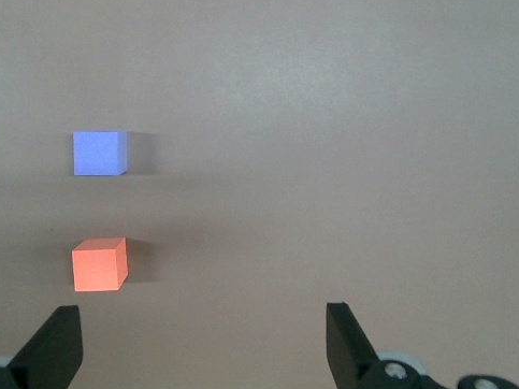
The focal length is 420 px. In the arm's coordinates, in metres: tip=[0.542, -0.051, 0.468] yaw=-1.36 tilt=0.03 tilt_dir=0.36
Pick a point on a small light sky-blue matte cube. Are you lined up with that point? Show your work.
Small light sky-blue matte cube: at (98, 149)
Where the gripper would land: (222, 171)
Error right in the image ≈ -0.167 m
Error up in the image ≈ 0.039 m
Image right, in the arm's axes = (cos(yaw), sin(yaw)) = (cos(-1.36), sin(-1.36)) = (0.209, -0.978)
Image up, in the arm's axes = (-sin(yaw), cos(yaw)) = (0.978, 0.209)
Move = error right × image right + error up × image up = -0.167 × (0.209, -0.978) + 0.039 × (0.978, 0.209) = (0.003, 0.171) m
Target = tip + move = (0.542, -0.051) + (0.003, 0.171) = (0.545, 0.120) m
Length of the move = √(0.003² + 0.171²) = 0.171 m
Lined up (within 0.02 m)? 0.171 ≥ 0.02, so no
